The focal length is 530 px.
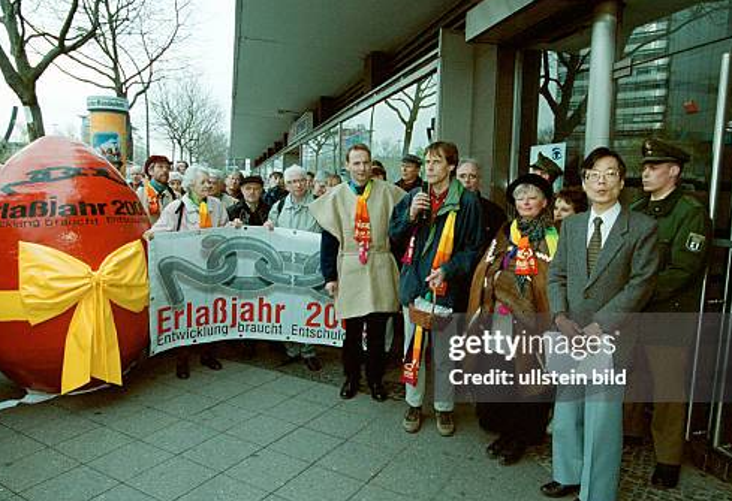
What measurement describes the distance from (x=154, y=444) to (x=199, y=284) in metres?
1.66

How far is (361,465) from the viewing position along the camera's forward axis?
3274 mm

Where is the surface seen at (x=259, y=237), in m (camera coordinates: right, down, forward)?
(-1.02, -0.13, 5.02)

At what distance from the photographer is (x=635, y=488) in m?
3.15

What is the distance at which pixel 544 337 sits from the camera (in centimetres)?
313

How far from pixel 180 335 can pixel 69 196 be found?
1534 mm

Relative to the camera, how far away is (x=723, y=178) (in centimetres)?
334

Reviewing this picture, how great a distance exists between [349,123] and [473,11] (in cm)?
645

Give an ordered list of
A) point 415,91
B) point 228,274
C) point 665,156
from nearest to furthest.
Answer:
point 665,156 → point 228,274 → point 415,91

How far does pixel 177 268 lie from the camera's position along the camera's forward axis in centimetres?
465

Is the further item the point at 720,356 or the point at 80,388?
the point at 80,388

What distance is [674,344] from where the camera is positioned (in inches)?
123

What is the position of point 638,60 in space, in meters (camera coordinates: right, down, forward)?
(2.14, -1.49, 4.21)

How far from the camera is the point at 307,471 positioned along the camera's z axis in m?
3.18

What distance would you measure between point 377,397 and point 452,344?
0.95 meters

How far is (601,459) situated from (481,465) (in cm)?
78

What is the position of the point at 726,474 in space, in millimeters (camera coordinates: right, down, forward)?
(2188, 1364, 3257)

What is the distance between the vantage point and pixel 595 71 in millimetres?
4482

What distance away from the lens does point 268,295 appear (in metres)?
5.00

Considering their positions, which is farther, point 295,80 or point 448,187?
point 295,80

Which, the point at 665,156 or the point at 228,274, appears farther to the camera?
the point at 228,274

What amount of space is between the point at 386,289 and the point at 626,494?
2.04 metres

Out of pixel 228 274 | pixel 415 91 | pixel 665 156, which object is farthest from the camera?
pixel 415 91
